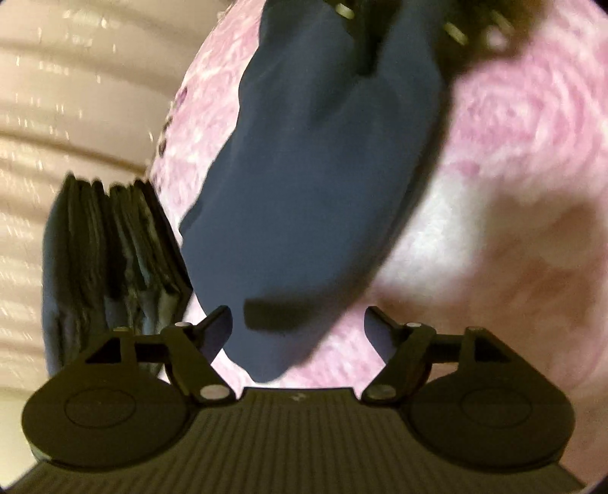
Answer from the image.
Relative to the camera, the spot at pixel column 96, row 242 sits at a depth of 316 mm.
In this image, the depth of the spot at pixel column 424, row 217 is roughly 142 mm.
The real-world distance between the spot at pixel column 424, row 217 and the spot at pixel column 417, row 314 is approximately 51 mm.
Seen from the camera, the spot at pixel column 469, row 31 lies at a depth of 113 mm.
